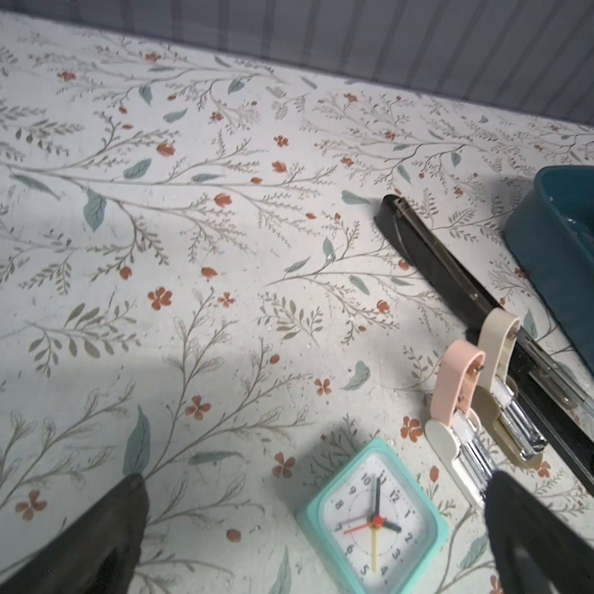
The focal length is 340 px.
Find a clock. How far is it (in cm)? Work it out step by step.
Position in the image: (373, 525)
Edge pixels: (326, 566), (423, 493)
Apparent span = √((423 − 326)² + (566 − 493)²) = 121 px
Physical span ≈ 6.4 cm
Depth = focal length × physical span ÷ apparent span = 340 × 6.4 ÷ 121 = 18.0 cm
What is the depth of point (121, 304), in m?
0.234
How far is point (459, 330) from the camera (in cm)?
29.8
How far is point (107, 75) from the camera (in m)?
0.347
